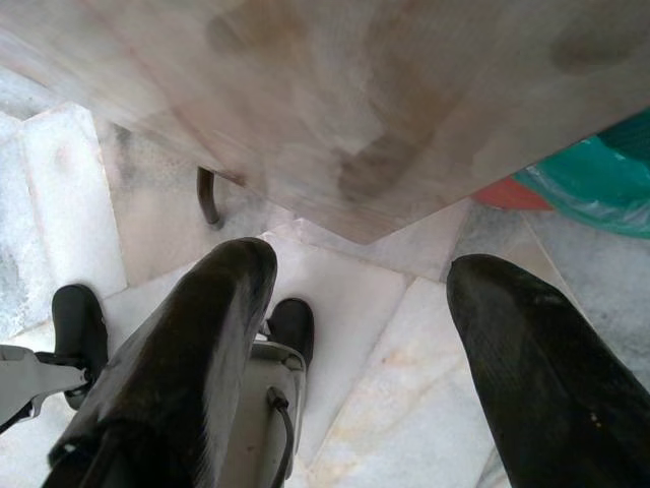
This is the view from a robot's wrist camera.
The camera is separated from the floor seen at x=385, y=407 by 25.0 in.
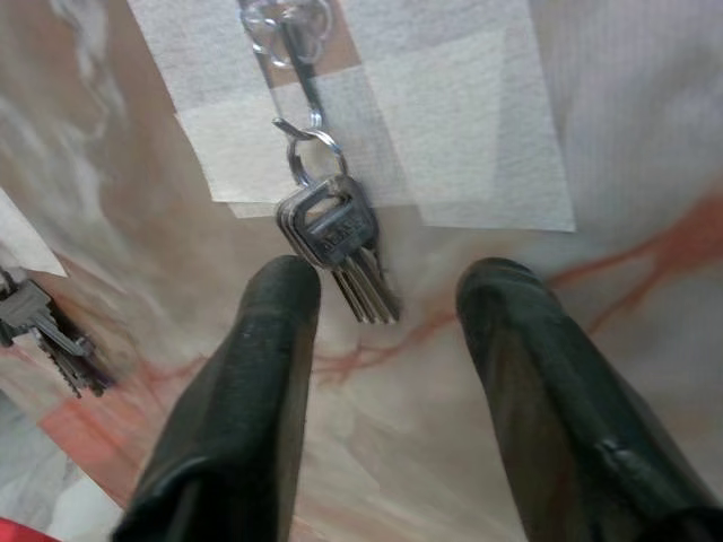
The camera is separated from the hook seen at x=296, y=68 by 4.1 in.
